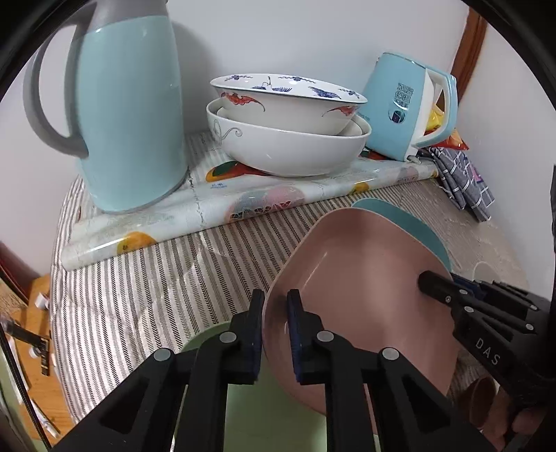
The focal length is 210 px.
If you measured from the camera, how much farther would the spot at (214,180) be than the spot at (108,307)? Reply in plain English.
Around 9.6 centimetres deeper.
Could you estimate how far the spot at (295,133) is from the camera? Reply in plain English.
I'd say 15.4 centimetres.
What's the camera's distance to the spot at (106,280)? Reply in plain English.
Roughly 14.1 centimetres.
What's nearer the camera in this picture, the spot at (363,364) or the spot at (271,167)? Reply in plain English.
That would be the spot at (363,364).
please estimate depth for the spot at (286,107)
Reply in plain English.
Somewhere near 15.4 centimetres.
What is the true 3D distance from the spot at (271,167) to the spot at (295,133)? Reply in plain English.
Straight line: 5.0 centimetres.
